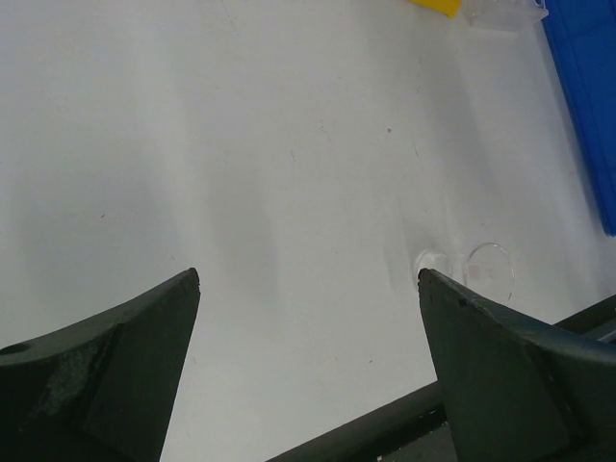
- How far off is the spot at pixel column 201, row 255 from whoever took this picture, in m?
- It's 0.286 m away.
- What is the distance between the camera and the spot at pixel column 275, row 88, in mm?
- About 318 mm from the camera.
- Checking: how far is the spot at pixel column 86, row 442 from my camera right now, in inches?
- Roughly 3.1 in.
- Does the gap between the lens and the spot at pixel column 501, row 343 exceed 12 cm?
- no
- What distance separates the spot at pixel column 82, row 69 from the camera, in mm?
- The depth is 262 mm.
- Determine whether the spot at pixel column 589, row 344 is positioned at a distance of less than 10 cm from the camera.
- yes
